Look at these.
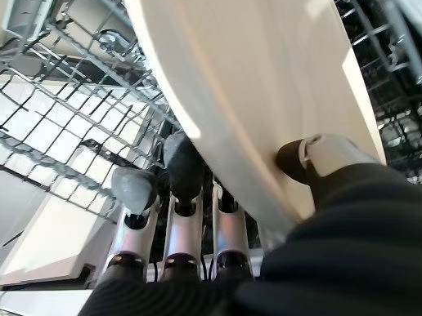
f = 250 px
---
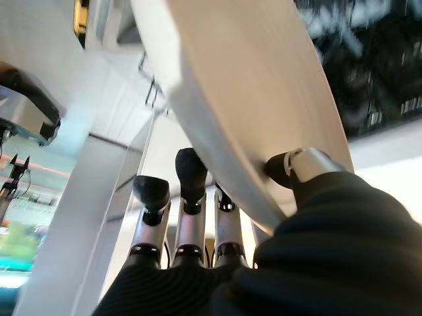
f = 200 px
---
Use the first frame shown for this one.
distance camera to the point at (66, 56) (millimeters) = 394
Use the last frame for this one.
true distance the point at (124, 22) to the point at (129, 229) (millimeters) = 991
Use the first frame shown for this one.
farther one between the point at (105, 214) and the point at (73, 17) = point at (105, 214)
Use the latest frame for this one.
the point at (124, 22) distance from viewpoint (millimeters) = 422
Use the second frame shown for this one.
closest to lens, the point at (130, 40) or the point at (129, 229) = point at (130, 40)
